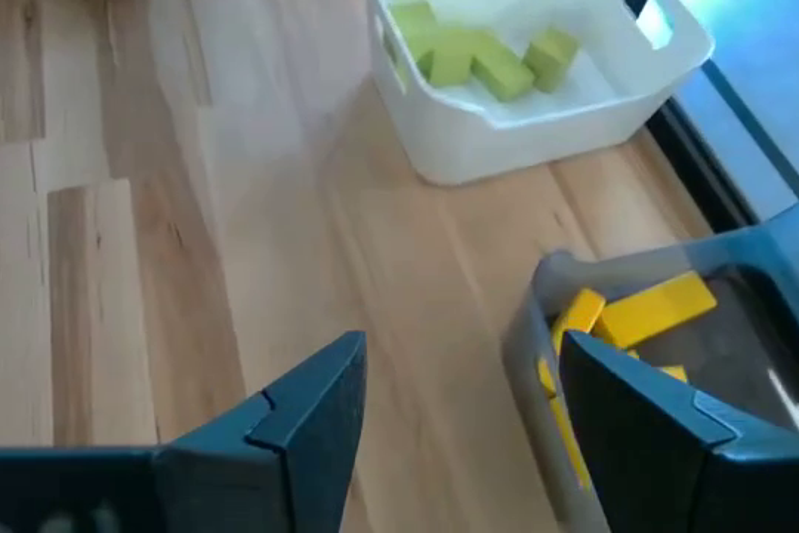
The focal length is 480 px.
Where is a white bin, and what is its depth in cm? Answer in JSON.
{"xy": [475, 138], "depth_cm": 27.8}
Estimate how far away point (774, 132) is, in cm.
170.6
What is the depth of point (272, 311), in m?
0.269
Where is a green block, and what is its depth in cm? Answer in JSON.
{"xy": [554, 46], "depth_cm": 35.1}
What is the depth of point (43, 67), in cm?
31.9
